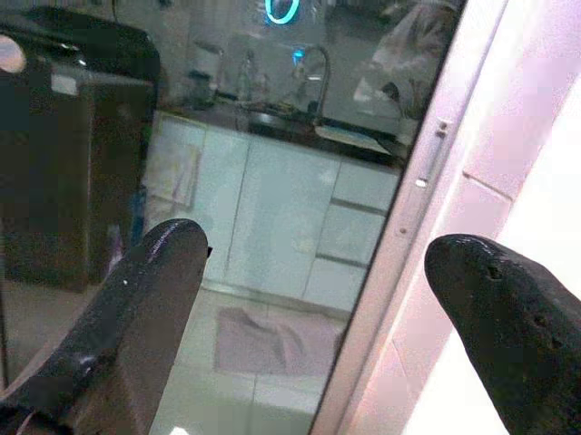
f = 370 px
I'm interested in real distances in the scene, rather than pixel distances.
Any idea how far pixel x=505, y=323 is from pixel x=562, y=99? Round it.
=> It's about 13 in.
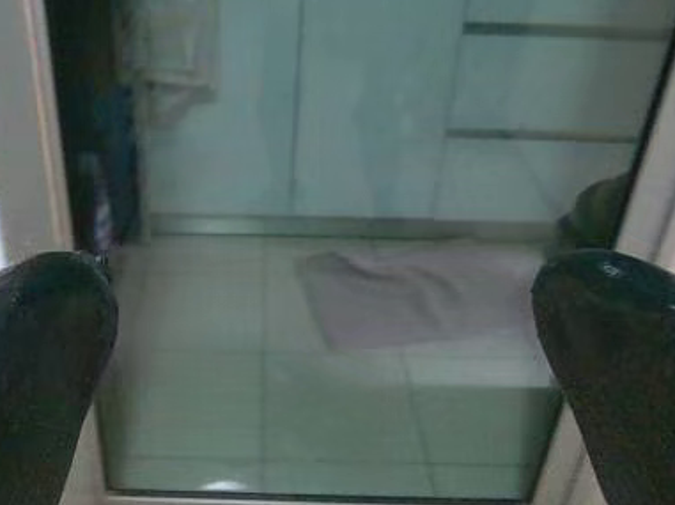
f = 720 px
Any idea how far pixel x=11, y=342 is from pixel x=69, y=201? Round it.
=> It's about 29 in.
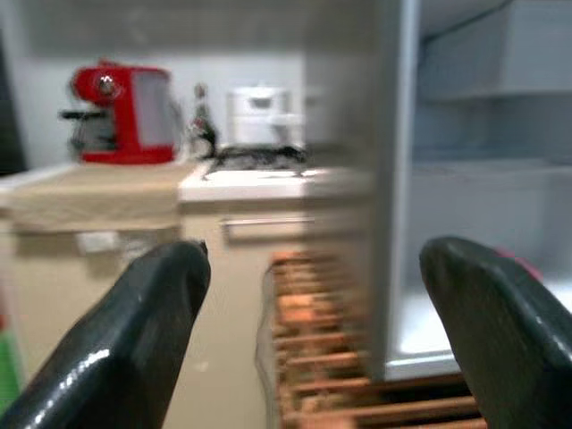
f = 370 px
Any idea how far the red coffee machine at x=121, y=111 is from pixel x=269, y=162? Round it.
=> It's about 17 in.
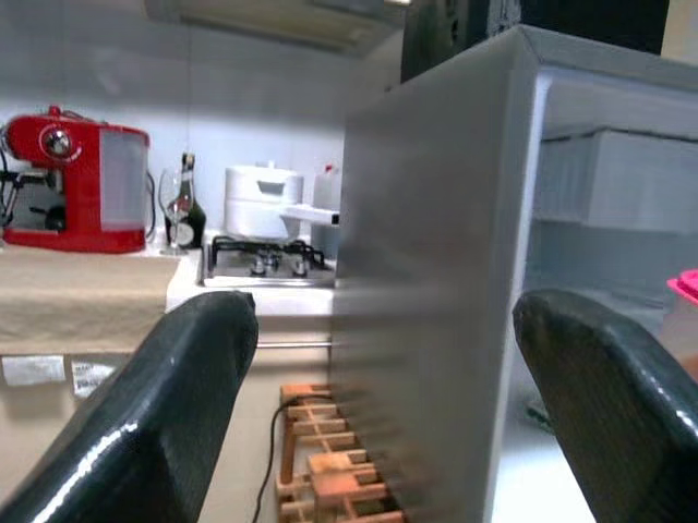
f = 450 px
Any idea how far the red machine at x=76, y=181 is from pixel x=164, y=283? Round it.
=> It's about 14 in.
